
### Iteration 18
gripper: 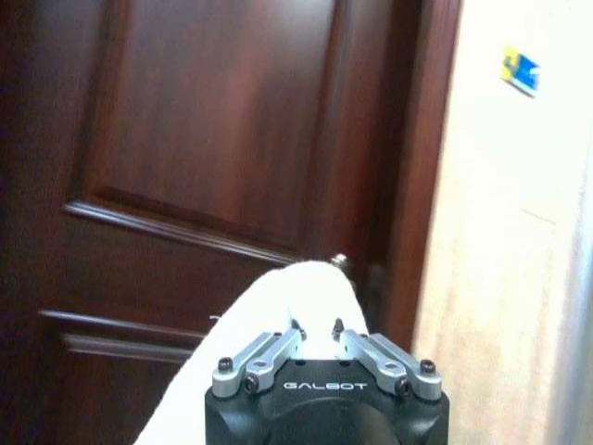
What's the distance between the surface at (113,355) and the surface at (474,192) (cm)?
74.9 centimeters

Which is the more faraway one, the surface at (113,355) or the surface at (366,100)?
the surface at (366,100)


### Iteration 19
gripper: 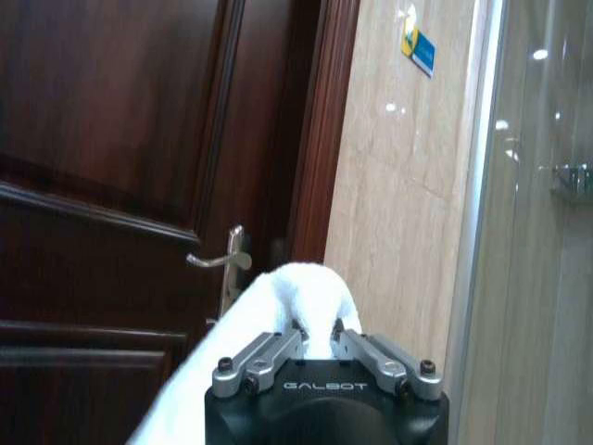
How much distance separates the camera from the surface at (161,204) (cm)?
50.7 centimeters

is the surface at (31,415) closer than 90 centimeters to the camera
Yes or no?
yes

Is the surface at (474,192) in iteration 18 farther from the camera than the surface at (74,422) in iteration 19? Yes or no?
yes


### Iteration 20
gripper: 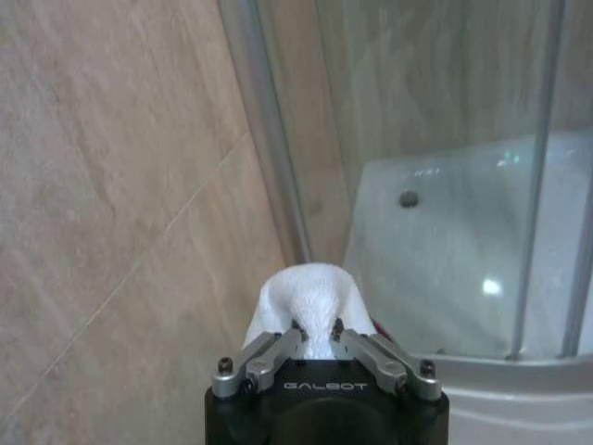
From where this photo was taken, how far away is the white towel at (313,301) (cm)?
16.5 centimeters

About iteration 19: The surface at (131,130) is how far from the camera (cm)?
48.0 centimeters

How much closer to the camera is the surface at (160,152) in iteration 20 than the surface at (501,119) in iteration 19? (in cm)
56.4 centimeters

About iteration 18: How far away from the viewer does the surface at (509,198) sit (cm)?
69.1 centimeters

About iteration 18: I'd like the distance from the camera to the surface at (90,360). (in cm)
51.0 centimeters

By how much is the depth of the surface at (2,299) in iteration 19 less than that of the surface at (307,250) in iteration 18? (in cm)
23.7 centimeters

